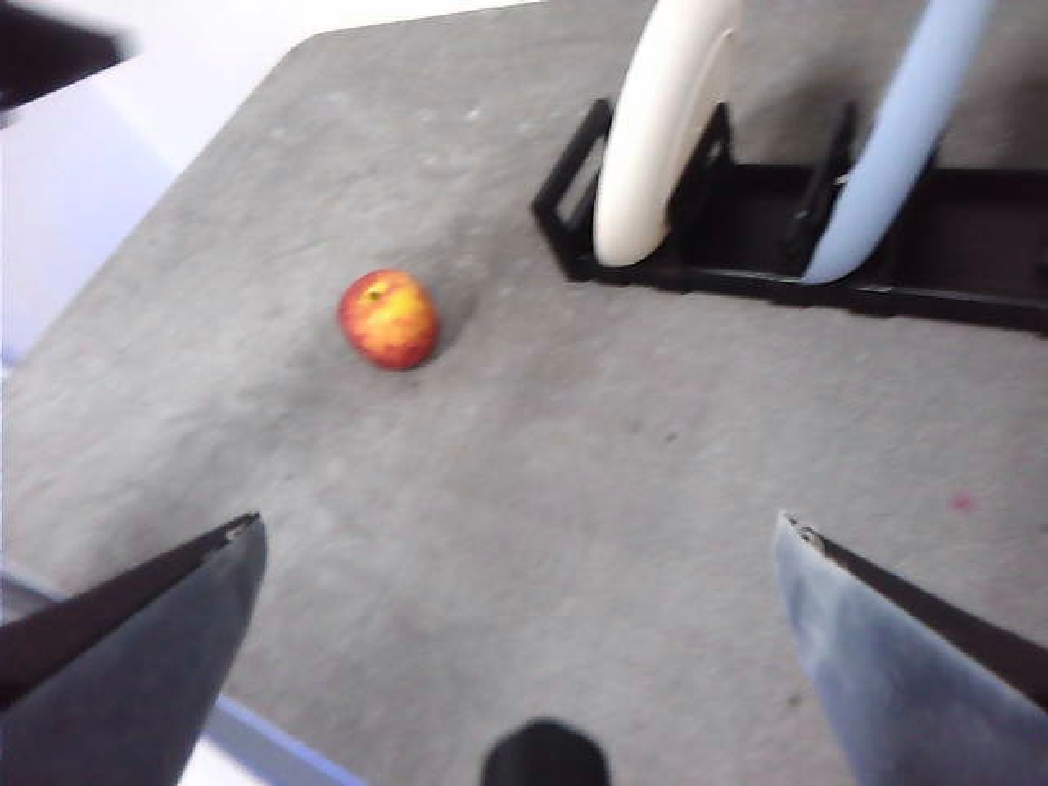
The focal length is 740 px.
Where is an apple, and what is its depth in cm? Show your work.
Pixel: (390, 320)
Edge pixels: (362, 277), (420, 364)
Apparent span = √((420 - 362)² + (364 - 277)²) = 105 px
True span ≈ 8.0 cm
Depth = focal length · true span / apparent span = 740 · 8.0 / 105 = 56.4 cm
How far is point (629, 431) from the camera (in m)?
0.475
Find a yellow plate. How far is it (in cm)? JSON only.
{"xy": [664, 133], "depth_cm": 40.9}
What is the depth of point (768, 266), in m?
0.494
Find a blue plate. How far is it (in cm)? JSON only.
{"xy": [893, 138], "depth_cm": 32.6}
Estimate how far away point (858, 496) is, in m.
0.398
